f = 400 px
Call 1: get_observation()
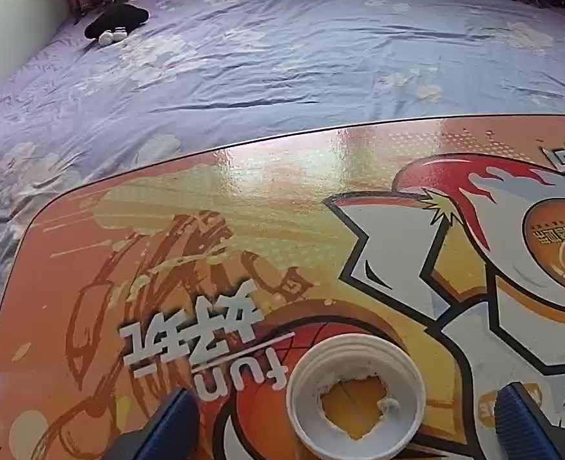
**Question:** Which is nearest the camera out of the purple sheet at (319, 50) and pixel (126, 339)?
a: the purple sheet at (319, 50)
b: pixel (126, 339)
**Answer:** b: pixel (126, 339)

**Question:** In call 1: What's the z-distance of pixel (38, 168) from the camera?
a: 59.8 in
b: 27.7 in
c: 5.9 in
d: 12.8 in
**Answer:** b: 27.7 in

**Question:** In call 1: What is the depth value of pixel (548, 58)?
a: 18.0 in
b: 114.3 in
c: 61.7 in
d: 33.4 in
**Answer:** d: 33.4 in

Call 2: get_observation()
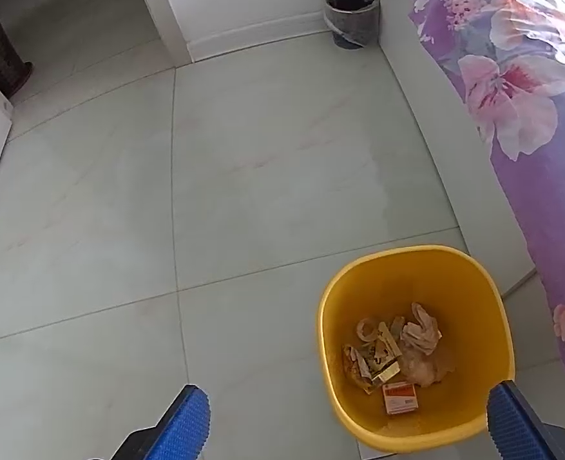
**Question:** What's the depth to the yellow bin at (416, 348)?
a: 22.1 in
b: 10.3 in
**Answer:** a: 22.1 in

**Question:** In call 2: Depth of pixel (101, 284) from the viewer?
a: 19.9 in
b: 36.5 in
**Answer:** b: 36.5 in

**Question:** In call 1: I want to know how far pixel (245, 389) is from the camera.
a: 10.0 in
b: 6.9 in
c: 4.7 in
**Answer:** c: 4.7 in

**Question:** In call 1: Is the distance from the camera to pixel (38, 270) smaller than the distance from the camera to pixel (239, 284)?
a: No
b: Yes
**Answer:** a: No

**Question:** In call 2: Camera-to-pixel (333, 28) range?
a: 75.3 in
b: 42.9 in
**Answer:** b: 42.9 in

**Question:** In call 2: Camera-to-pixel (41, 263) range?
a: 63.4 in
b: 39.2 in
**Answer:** b: 39.2 in

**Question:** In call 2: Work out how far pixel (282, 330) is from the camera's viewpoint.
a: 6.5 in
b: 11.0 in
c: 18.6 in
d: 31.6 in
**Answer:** d: 31.6 in

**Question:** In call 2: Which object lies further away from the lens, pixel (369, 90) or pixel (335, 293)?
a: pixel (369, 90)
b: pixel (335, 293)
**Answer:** a: pixel (369, 90)

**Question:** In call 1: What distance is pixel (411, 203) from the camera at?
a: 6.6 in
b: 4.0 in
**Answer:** a: 6.6 in

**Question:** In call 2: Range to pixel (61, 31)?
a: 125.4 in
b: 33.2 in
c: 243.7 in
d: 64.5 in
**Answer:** d: 64.5 in

